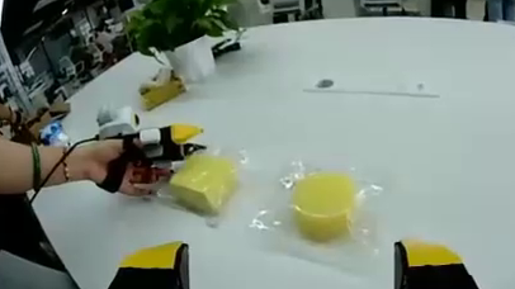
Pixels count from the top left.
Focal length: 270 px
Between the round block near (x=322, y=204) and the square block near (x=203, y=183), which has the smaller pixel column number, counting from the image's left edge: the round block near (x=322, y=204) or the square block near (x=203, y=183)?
the square block
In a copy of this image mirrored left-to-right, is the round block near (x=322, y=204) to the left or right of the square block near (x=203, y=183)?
left
